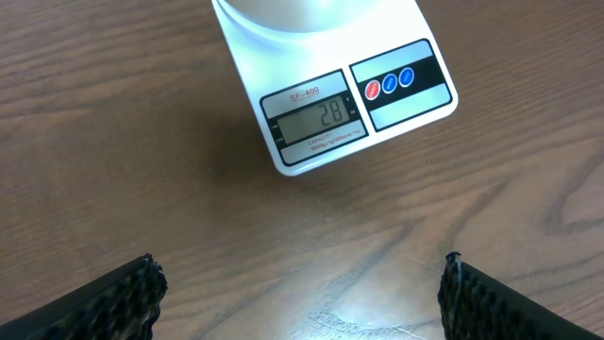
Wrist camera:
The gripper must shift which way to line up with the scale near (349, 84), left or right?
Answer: Right for the scale near (349, 84).
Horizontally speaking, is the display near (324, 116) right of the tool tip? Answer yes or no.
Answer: Yes
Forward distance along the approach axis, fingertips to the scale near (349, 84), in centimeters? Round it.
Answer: 17 cm ahead.
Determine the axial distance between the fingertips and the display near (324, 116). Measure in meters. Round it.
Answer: 0.15 m or so.
